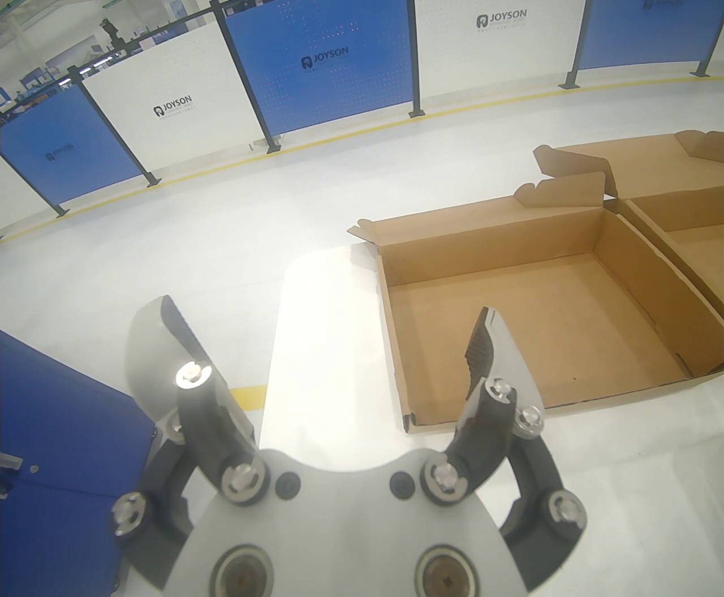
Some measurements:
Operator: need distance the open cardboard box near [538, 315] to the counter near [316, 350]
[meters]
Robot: 0.289
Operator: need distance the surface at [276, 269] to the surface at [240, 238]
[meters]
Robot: 0.516
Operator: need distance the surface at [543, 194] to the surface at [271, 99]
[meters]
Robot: 2.932
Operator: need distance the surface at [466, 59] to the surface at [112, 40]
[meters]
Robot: 3.217
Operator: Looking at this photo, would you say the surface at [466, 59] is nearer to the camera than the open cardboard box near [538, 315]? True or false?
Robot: False.
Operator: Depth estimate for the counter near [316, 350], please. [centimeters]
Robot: 37.0
